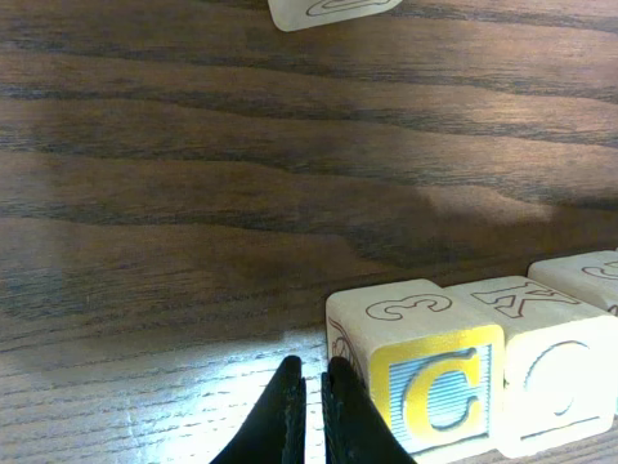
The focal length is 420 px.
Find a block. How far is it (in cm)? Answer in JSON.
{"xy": [419, 343], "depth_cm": 8.3}
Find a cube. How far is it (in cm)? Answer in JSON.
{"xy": [561, 334], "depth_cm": 8.9}
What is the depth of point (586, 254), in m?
0.121
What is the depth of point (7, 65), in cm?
8.3
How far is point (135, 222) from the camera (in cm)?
9.4
